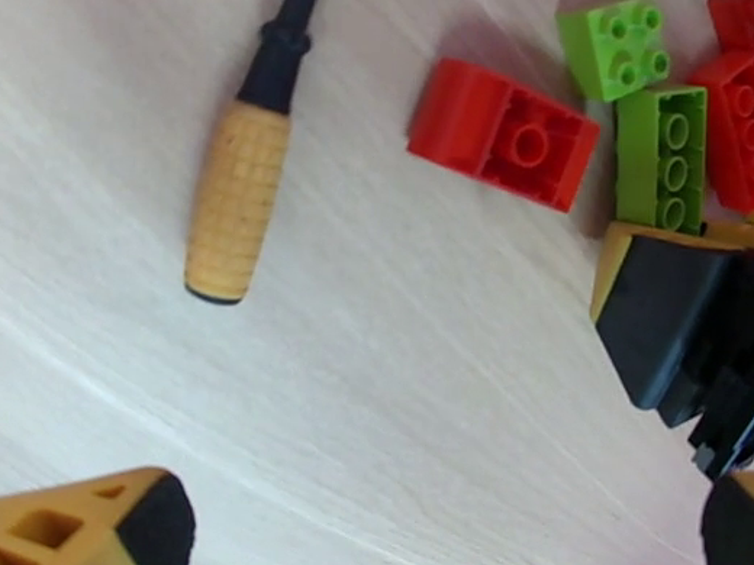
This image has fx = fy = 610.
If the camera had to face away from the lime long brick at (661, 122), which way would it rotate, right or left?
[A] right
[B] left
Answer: B
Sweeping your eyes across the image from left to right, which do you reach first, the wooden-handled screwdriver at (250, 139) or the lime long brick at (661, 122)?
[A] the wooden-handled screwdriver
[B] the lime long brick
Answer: A
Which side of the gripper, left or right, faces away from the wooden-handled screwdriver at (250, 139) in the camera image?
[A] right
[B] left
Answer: A
